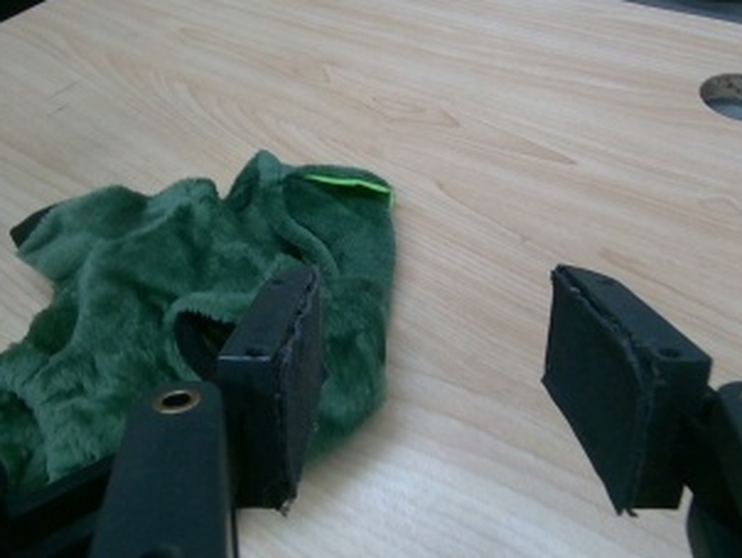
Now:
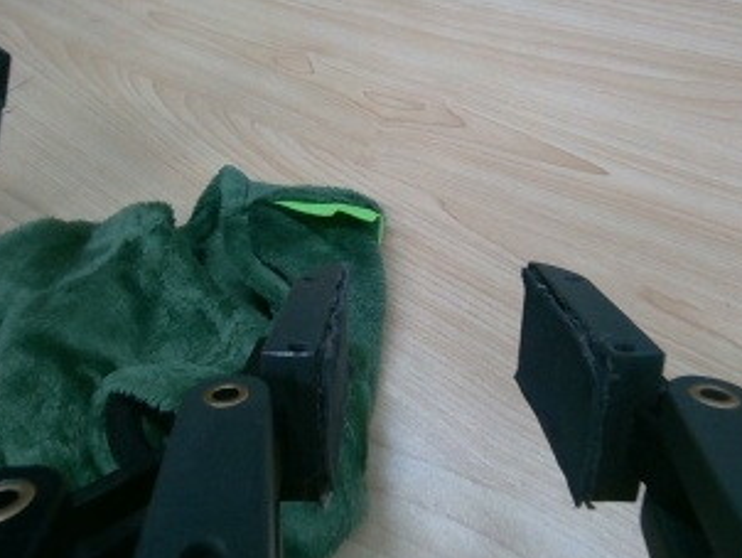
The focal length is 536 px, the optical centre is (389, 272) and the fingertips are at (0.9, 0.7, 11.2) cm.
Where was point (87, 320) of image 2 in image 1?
[153, 264]
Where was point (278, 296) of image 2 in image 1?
[310, 246]
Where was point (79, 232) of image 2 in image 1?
[139, 200]
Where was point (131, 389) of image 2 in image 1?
[197, 308]
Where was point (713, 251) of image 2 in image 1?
[659, 222]
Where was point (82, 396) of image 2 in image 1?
[155, 317]
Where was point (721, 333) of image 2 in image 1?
[662, 281]
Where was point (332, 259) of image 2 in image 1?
[353, 219]
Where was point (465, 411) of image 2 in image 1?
[460, 339]
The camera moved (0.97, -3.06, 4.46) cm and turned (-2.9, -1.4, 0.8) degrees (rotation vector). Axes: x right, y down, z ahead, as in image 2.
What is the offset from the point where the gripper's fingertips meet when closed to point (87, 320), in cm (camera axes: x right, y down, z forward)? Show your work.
Same point in image 1: (153, 264)
Lens distortion: small
Without the rotation = (153, 264) rotated by (2.9, 1.4, -0.8) degrees = (168, 240)
Parallax in x = 168 - 87 = 81 px
Pixels from centre = 168 - 389 = -221 px
Depth = (focal length · move right - pixels from centre · move ahead) / parallax = (536 · 0.97 - (-221) · 4.46) / 81 = (519.92 - (-985.66)) / 81 = 1505.58 / 81 = 18.6 cm
Right of the camera = (x - centre x) · depth / focal length = (87 - 389) · 18.6 / 536 = -10.5 cm
Down from the camera = (y - centre y) · depth / focal length = (320 - 272) · 18.6 / 536 = 1.7 cm
From the fingertips = (right, down, depth) - fingertips = (-10.5, 1.7, 18.6) - (0.9, 0.7, 11.2) = (-11.4, 1.0, 7.4) cm
Would closing now pinch that exact spot? no
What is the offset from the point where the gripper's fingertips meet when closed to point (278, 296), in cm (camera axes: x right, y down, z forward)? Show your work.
Same point in image 1: (310, 246)
Lens distortion: small
Without the rotation = (310, 246) rotated by (2.9, 1.4, -0.8) degrees = (323, 220)
Parallax in y = 220 - 296 = -76 px
Pixels from centre = 220 - 272 = -52 px
Depth = (focal length · move down - pixels from centre · move ahead) / parallax = (536 · (-3.06) - (-52) · 4.46) / (-76) = (-1640.16 - (-231.92)) / (-76) = -1408.24 / (-76) = 18.5 cm
Right of the camera = (x - centre x) · depth / focal length = (278 - 389) · 18.5 / 536 = -3.8 cm
Down from the camera = (y - centre y) · depth / focal length = (296 - 272) · 18.5 / 536 = 0.8 cm
From the fingertips = (right, down, depth) - fingertips = (-3.8, 0.8, 18.5) - (0.9, 0.7, 11.2) = (-4.7, 0.1, 7.3) cm
Would closing now pinch that exact spot? no
